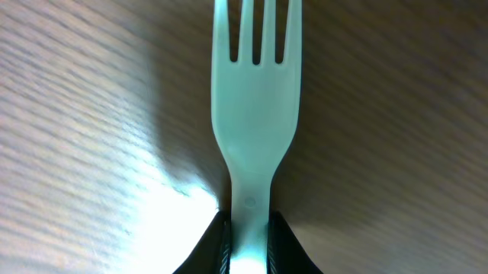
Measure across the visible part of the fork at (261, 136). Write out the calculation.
Real span ~ 2.4 cm
Edge pixels: (215, 135), (292, 137)
Span in pixels = sqrt((292 - 215)**2 + (137 - 135)**2) = 77 px
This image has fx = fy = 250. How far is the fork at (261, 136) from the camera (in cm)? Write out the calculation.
Depth = focal length * real span / span in pixels = 250 * 2.4 / 77 = 7.8 cm
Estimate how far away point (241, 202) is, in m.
0.086
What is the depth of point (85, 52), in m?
0.072
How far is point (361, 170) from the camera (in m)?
0.089
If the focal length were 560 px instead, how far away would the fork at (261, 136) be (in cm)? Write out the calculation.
Depth = focal length * real span / span in pixels = 560 * 2.4 / 77 = 17.5 cm
